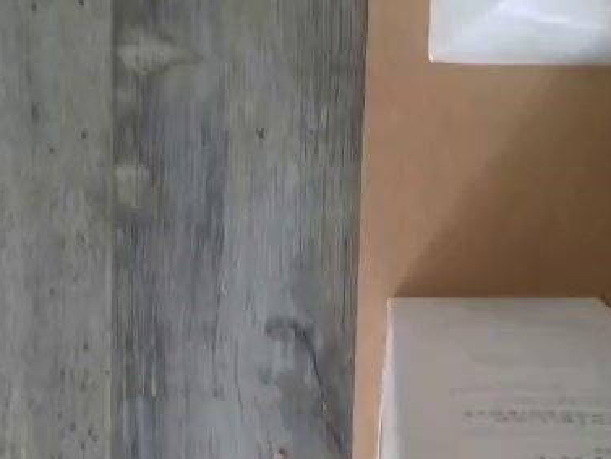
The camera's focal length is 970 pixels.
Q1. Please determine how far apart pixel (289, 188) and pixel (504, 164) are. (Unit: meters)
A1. 0.101 m

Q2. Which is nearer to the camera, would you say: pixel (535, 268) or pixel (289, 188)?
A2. I'd say pixel (535, 268).

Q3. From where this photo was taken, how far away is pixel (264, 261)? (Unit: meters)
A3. About 0.373 m from the camera.

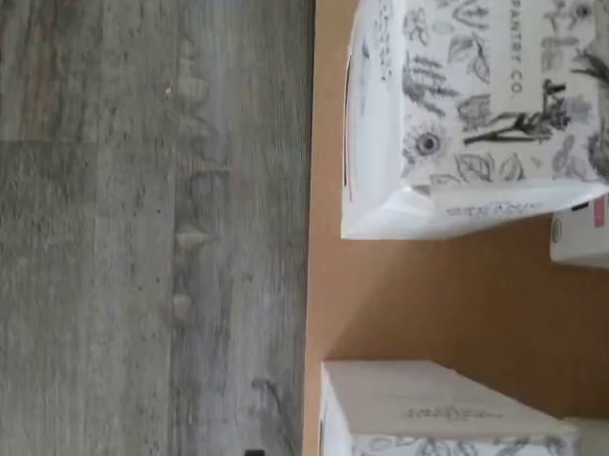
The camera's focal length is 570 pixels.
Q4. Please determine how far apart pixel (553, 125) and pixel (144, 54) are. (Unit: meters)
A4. 0.333 m

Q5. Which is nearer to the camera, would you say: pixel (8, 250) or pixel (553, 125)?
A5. I'd say pixel (553, 125).

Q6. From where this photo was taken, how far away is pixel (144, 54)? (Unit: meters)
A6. About 0.422 m from the camera.

